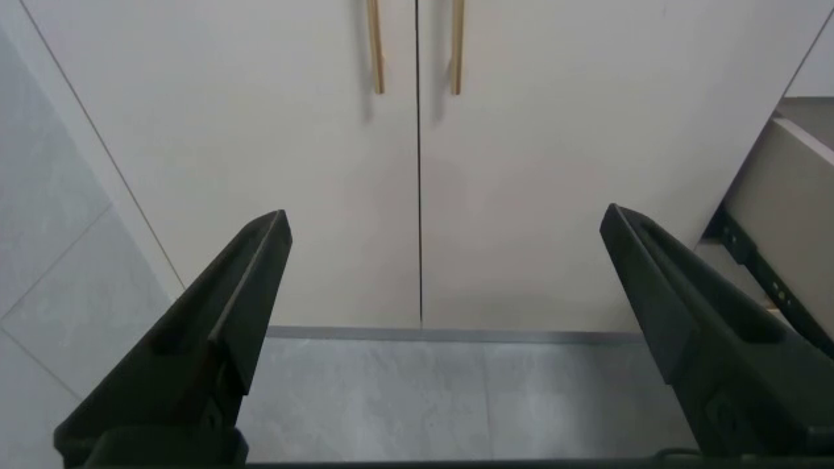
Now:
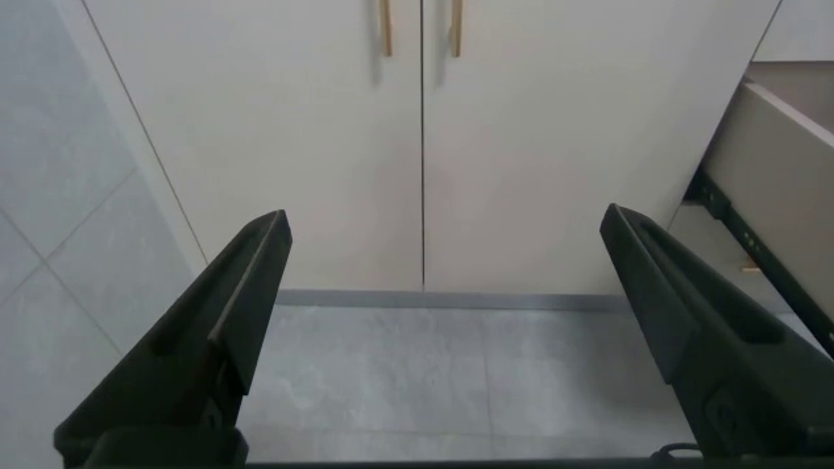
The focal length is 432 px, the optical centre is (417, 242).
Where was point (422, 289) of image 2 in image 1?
[420, 325]
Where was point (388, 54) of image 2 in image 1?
[380, 91]
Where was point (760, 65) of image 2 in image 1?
[792, 100]
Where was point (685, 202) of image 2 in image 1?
[705, 240]
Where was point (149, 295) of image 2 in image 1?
[124, 344]
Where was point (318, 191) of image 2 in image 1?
[306, 231]
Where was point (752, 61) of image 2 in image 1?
[785, 96]
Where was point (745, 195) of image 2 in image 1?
[774, 242]
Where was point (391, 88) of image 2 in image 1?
[385, 126]
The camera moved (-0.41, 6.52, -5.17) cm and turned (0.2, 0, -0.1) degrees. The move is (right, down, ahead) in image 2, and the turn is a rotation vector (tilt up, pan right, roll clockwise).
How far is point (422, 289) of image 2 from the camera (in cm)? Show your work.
In image 1: (420, 325)
Lens distortion: small
With the camera's turn undone = (420, 325) rotated by (-0.2, 0, 0.1) degrees = (420, 327)
Shift in y = 327 - 289 = 38 px
Pixels from centre = 327 - 242 = 85 px
Depth = (focal length * move down - pixels from centre * move ahead) / shift = (432 * 6.52 - 85 * (-5.17)) / 38 = (2816.64 - (-439.45)) / 38 = 3256.09 / 38 = 85.7 cm
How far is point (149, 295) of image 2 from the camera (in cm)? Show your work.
In image 1: (124, 344)
Lens distortion: small
With the camera's turn undone = (124, 344) rotated by (-0.2, 0, 0.1) degrees = (124, 345)
Shift in y = 345 - 295 = 50 px
Pixels from centre = 345 - 242 = 103 px
Depth = (focal length * move down - pixels from centre * move ahead) / shift = (432 * 6.52 - 103 * (-5.17)) / 50 = (2816.64 - (-532.51)) / 50 = 3349.15 / 50 = 67.0 cm
